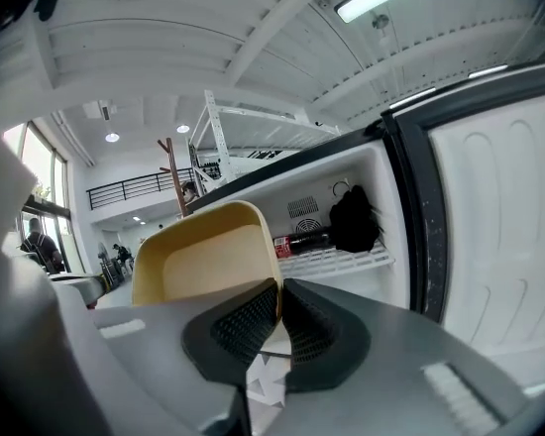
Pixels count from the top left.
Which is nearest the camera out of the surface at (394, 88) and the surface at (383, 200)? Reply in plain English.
That would be the surface at (383, 200).
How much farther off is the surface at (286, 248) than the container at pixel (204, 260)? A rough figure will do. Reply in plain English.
I'd say 224 mm.
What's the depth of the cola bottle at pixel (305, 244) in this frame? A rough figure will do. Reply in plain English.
379 mm or so.
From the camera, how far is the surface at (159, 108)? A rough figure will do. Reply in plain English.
2777 mm, roughly.
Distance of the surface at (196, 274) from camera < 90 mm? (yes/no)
No.
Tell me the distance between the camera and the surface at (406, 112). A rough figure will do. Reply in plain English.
About 97 mm from the camera.
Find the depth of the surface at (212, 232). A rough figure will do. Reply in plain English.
I'd estimate 165 mm.
